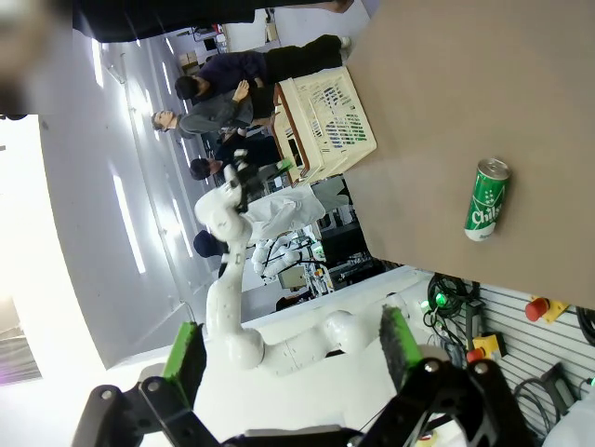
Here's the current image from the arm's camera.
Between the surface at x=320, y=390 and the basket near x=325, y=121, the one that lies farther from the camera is the surface at x=320, y=390.
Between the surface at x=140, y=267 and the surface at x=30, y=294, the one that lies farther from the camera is the surface at x=140, y=267.
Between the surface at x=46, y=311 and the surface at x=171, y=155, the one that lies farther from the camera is the surface at x=171, y=155.
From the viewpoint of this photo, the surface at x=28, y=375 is 1.93 meters away.
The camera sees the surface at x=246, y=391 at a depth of 1.93 meters.
